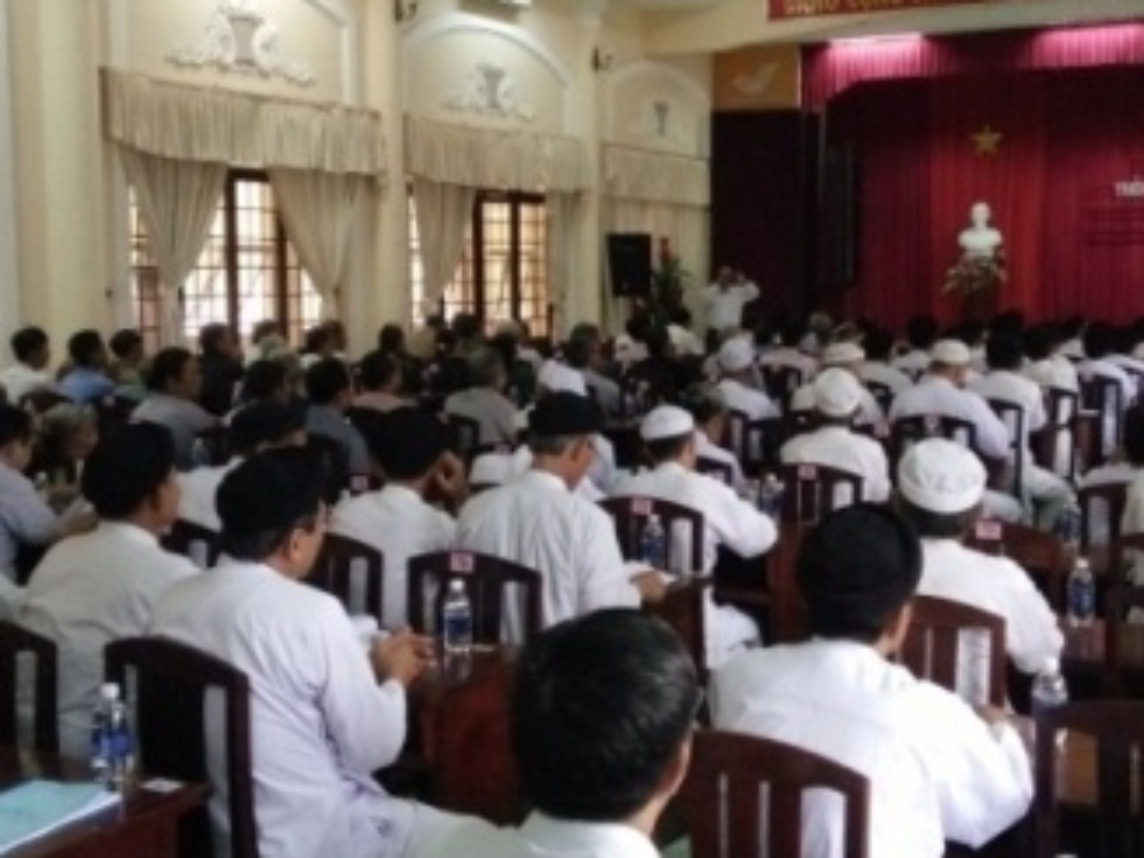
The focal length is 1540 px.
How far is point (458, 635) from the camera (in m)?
3.74
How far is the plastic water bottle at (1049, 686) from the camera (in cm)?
339.0
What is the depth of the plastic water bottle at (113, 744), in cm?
280.7
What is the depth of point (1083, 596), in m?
3.98
